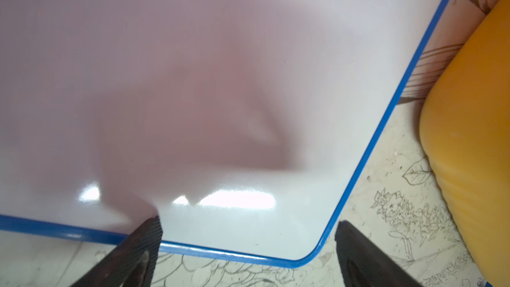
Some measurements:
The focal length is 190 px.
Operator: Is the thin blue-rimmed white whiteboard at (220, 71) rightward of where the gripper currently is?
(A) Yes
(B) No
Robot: (B) No
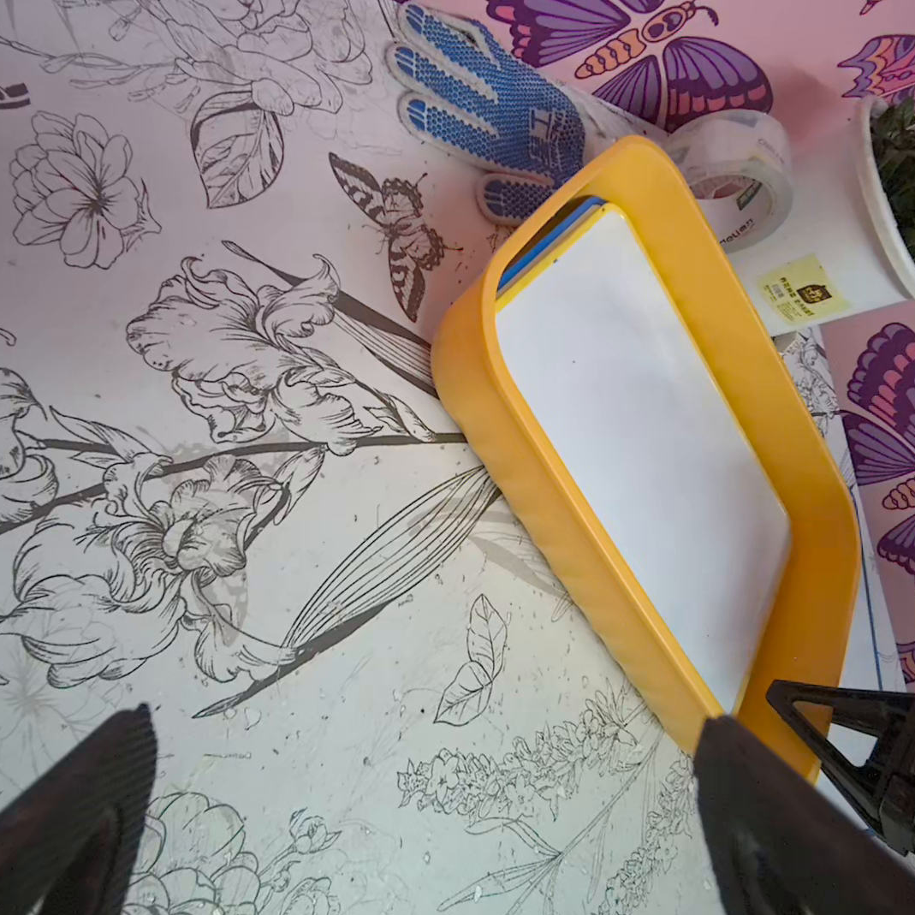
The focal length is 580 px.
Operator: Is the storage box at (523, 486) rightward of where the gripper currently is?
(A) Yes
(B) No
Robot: (A) Yes
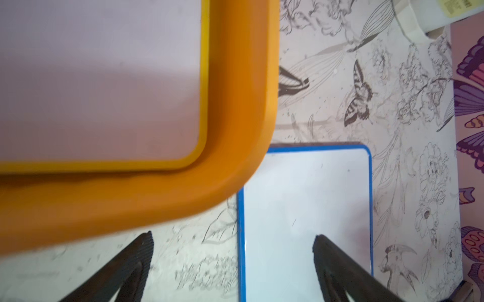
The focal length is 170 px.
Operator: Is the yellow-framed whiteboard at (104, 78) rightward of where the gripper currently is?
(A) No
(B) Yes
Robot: (A) No
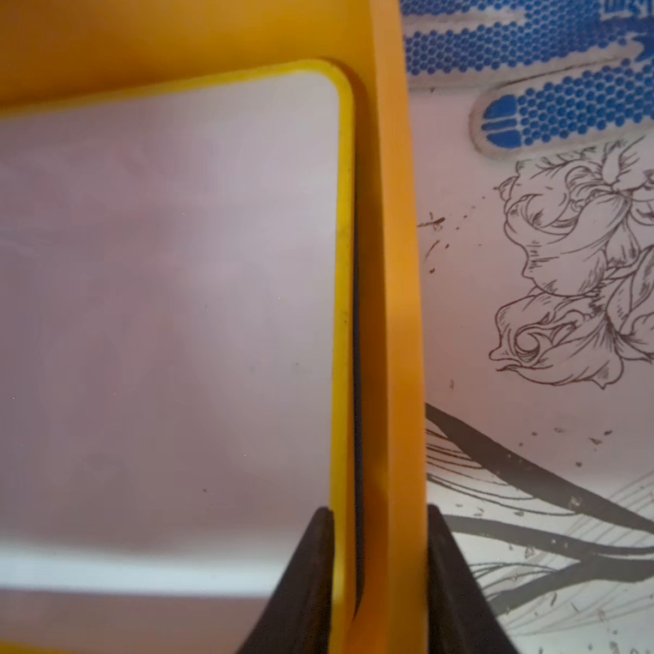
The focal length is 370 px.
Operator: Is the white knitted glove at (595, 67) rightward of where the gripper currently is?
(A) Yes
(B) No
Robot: (A) Yes
